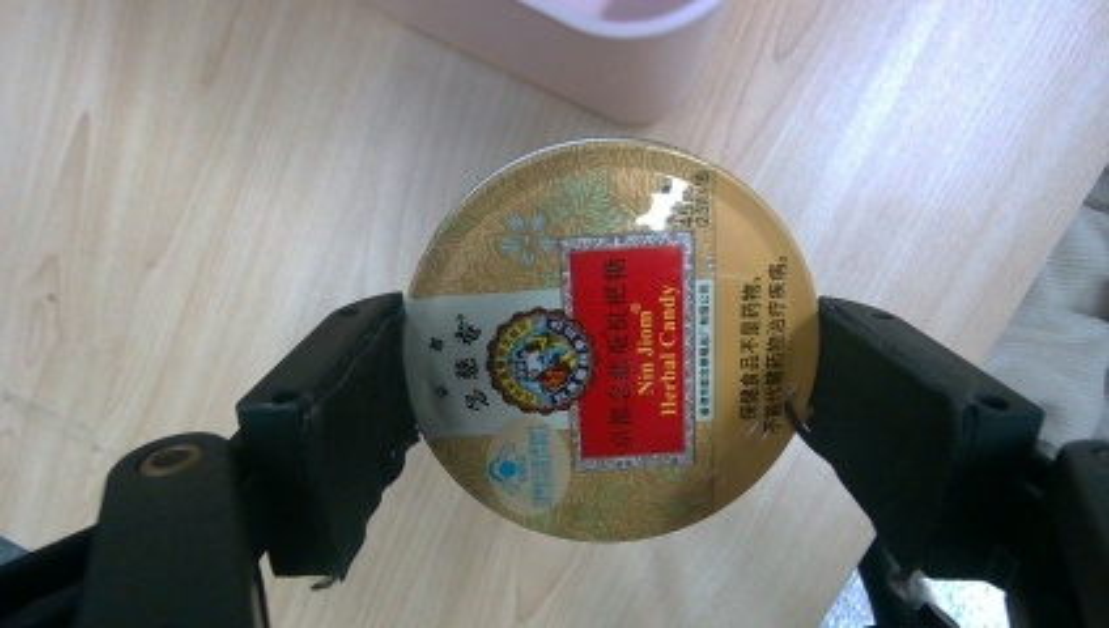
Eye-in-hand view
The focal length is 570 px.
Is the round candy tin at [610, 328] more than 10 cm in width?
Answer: No.
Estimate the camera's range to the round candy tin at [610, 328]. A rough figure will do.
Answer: 9 cm.
